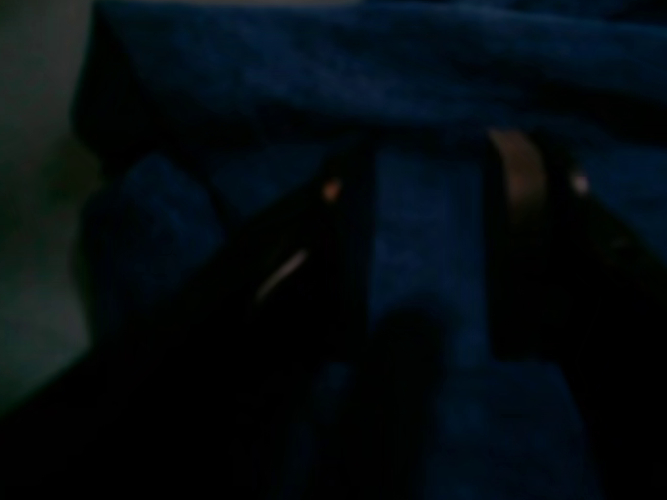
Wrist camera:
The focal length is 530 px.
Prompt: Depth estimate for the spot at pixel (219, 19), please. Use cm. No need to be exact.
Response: 13 centimeters

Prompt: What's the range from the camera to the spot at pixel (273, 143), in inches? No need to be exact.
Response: 5 inches

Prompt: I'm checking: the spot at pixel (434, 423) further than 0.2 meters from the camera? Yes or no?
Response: no

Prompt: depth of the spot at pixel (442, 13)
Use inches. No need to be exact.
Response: 5 inches

